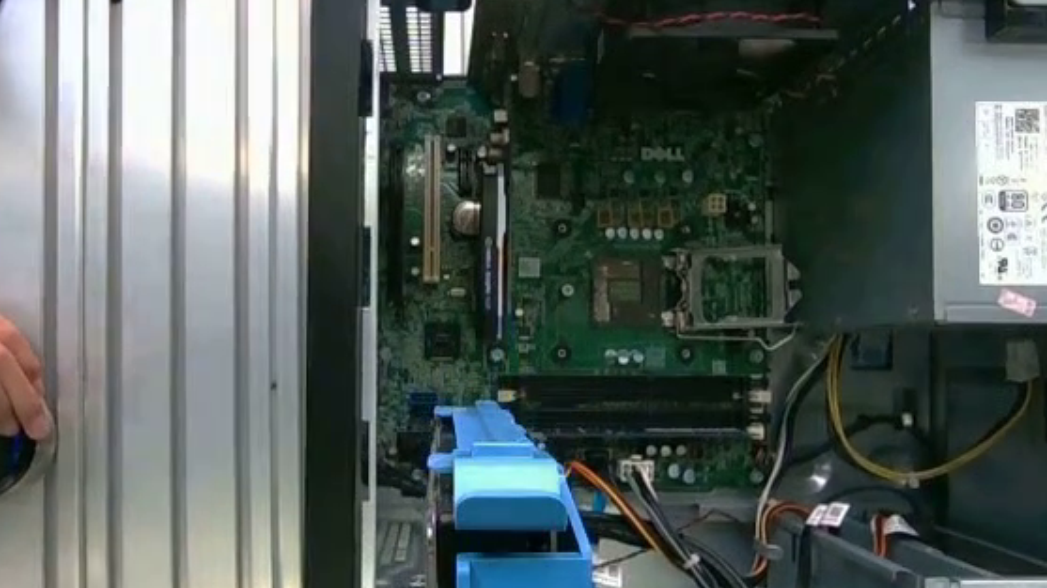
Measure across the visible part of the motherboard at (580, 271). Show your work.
Physical size ≈ 20.4 cm
Endpoints: (567, 457), (591, 118)
Size in pixels = √((591 − 567)² + (457 − 118)²) = 340 px
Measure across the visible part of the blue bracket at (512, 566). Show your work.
Physical size ≈ 2.0 cm
Endpoints: (458, 573), (590, 558)
Size in pixels = √((590 − 458)² + (573 − 558)²) = 133 px
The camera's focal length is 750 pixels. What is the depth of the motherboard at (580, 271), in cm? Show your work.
Distance from the camera = focal length × physical size ÷ size in pixels = 750 × 20.4 ÷ 340 = 45.0 cm
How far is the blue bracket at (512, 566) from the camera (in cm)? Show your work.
Distance from the camera = focal length × physical size ÷ size in pixels = 750 × 2.0 ÷ 133 = 11.3 cm
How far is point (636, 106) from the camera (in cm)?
39.4
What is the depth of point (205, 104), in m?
0.47
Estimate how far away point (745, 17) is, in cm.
30.4
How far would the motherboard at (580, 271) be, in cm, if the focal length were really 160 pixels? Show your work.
Distance from the camera = focal length × physical size ÷ size in pixels = 160 × 20.4 ÷ 340 = 9.6 cm
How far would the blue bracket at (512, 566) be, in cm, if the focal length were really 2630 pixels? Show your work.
Distance from the camera = focal length × physical size ÷ size in pixels = 2630 × 2.0 ÷ 133 = 39.5 cm
